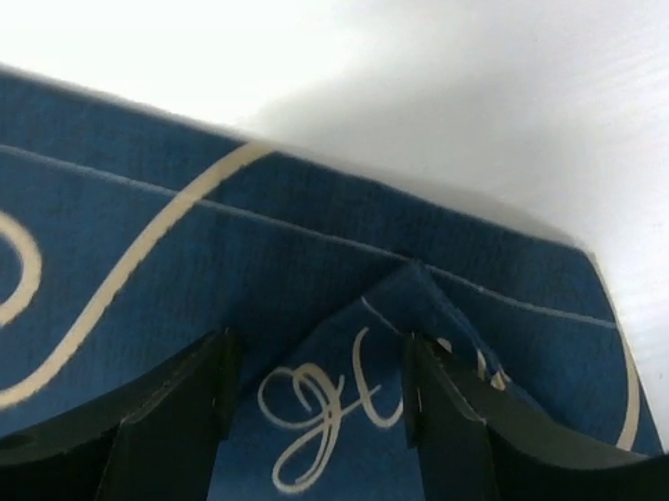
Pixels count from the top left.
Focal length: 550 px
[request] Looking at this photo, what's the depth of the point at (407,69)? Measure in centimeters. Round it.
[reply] 14 centimeters or so.
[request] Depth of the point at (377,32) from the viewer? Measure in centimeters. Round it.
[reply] About 13 centimeters.
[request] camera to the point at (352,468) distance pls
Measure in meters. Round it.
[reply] The depth is 0.16 meters.
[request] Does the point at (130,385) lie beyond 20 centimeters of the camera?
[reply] No.
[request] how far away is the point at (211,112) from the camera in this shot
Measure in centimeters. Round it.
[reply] Roughly 14 centimeters.
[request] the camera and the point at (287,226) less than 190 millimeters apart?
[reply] Yes.
